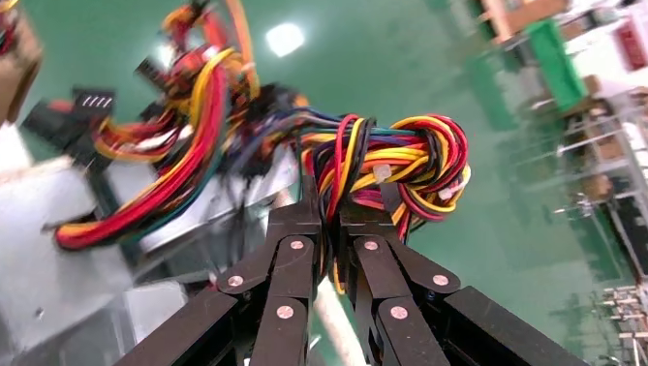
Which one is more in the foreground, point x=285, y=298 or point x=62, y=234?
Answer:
Point x=285, y=298.
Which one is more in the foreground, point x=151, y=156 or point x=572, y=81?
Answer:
Point x=151, y=156.
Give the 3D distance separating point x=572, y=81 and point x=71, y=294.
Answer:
Roughly 462.7 cm.
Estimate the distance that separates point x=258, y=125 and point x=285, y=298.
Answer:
Roughly 18.2 cm.
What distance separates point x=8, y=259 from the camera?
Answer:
Roughly 19.4 cm.
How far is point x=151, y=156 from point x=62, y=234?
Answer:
Roughly 6.4 cm.
